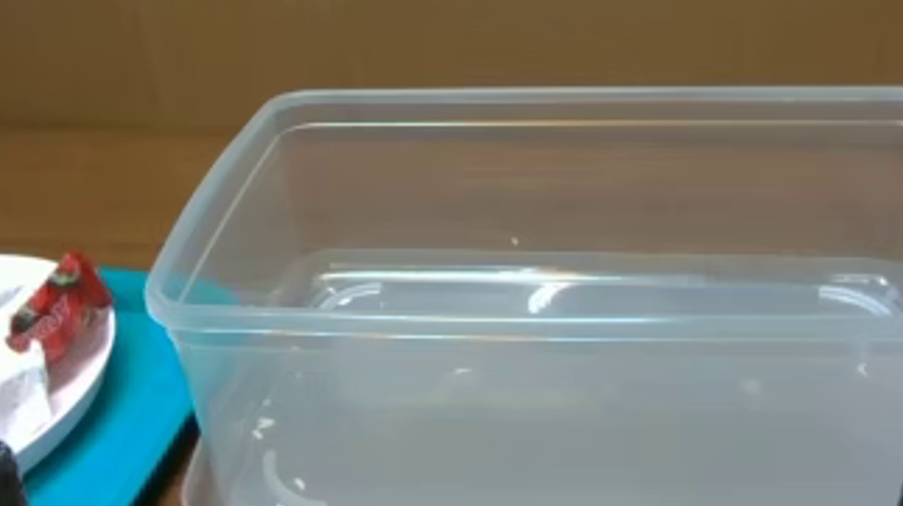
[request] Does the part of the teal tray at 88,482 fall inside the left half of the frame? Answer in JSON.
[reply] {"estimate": "yes"}
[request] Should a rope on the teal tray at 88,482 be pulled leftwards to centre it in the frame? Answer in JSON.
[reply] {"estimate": "no"}
